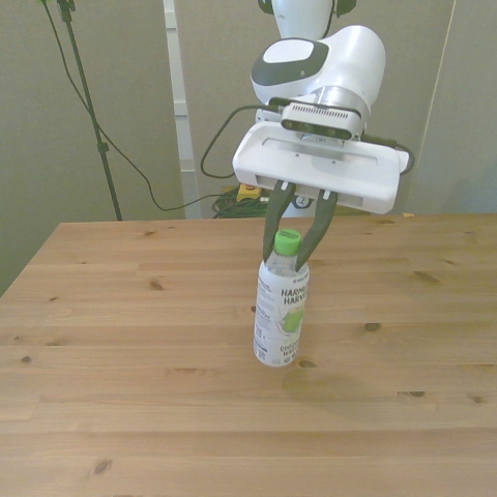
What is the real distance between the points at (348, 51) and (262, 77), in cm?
11.3
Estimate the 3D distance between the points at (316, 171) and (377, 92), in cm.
14.7
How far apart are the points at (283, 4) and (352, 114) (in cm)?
30.3
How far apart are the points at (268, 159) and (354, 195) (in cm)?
11.4
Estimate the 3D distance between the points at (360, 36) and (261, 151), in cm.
20.3
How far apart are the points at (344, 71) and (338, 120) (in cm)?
7.7
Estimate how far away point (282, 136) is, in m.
0.510
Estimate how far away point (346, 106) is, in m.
0.485
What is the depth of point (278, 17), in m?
0.684
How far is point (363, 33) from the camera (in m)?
0.532
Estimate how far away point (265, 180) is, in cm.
52.1
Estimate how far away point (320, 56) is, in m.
0.521
